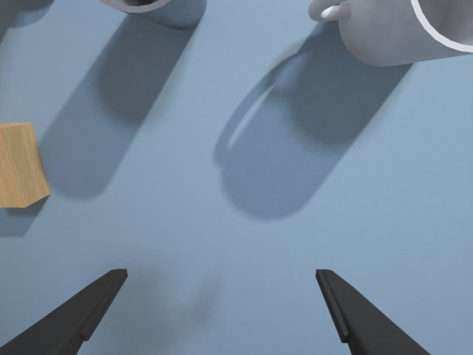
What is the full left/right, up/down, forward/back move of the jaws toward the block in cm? left by 20.3 cm, up by 0.8 cm, forward by 13.7 cm
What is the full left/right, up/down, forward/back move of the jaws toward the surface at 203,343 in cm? left by 4.1 cm, down by 25.1 cm, forward by 16.5 cm
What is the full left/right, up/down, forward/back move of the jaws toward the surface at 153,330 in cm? left by 10.9 cm, down by 23.1 cm, forward by 16.6 cm
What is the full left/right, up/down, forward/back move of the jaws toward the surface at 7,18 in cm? left by 20.0 cm, up by 13.8 cm, forward by 16.2 cm
